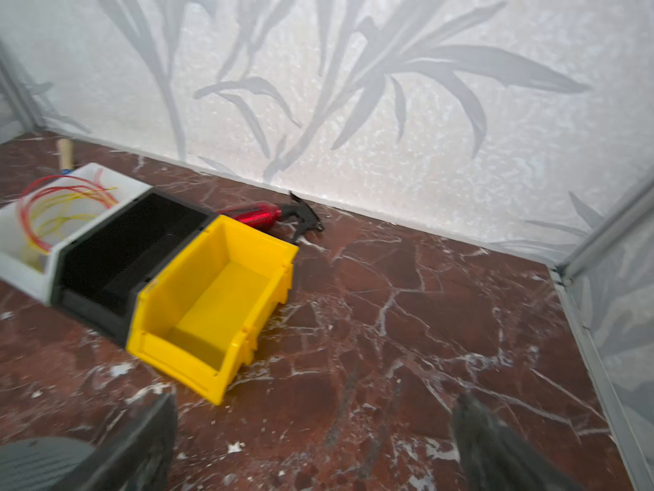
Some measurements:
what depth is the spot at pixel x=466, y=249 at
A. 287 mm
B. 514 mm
B
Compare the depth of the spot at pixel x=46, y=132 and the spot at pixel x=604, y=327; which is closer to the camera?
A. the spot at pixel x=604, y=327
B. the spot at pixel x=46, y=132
A
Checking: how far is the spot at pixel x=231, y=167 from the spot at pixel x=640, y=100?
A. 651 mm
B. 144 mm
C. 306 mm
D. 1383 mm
A
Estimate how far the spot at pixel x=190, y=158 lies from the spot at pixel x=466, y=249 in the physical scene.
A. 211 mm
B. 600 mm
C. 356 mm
B
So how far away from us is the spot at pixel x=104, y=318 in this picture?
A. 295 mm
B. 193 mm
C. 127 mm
A
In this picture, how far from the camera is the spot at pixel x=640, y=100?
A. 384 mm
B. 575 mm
A
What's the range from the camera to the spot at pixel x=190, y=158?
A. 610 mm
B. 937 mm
A
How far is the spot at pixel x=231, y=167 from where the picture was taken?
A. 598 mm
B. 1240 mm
A
